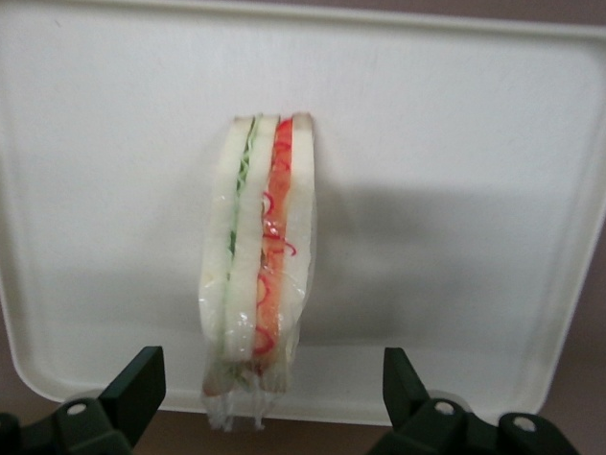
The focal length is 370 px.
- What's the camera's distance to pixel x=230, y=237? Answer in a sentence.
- The camera is 17.2 cm from pixel x=230, y=237.
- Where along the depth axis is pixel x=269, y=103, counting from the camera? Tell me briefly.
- 21.7 cm or so.
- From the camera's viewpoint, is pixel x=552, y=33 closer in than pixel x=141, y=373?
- no
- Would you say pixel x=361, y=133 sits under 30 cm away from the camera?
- yes
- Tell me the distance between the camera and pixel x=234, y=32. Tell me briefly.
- Depth: 20.6 cm.
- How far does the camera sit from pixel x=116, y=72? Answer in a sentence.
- It's roughly 21.4 cm from the lens.
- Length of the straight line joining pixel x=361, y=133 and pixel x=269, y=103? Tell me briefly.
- Best guess: 5.7 cm.
